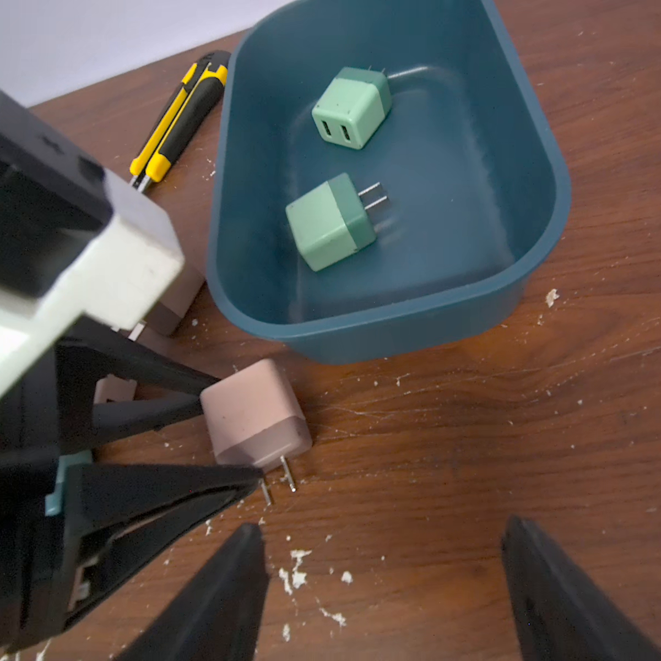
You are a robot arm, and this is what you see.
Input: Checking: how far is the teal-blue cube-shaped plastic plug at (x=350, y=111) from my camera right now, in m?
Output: 0.261 m or so.
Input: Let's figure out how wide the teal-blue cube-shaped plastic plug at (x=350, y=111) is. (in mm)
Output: My estimate is 45 mm.
